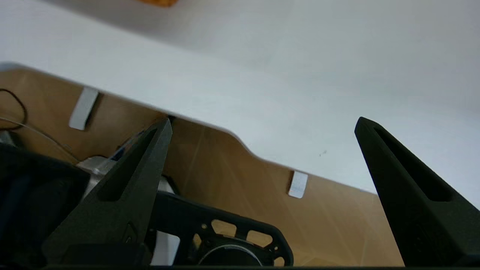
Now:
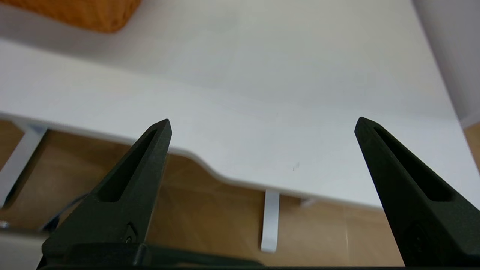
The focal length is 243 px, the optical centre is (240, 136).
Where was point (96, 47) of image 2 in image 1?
[155, 23]
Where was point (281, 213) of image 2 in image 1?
hidden
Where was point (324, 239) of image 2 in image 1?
[351, 195]
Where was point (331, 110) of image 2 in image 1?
[369, 98]
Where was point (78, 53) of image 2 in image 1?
[141, 29]
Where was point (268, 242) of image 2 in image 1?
[296, 188]
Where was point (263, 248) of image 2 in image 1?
[290, 193]
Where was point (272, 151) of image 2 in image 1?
[301, 137]
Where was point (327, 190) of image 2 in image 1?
[344, 177]
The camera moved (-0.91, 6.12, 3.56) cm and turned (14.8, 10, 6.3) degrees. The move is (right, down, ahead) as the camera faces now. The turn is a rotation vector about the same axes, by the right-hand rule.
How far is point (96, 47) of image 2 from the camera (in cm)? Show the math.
Match in image 1: (155, 23)
Lens distortion: small
Without the rotation = (155, 23) rotated by (-14.8, -10, -6.3) degrees = (104, 99)
Disparity in y = 99 − 47 = 52 px
Pixels from centre = 99 − 136 = -37 px
Depth = (focal length × move down − pixels from centre × move ahead) / disparity = (243 × 6.12 − (-37) × 3.56) / 52 = (1487.16 − (-131.72)) / 52 = 1618.88 / 52 = 31.1 cm
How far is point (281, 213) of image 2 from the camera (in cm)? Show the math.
Match in image 1: hidden, so can't triangulate
Estimated depth ≈ 109.5 cm
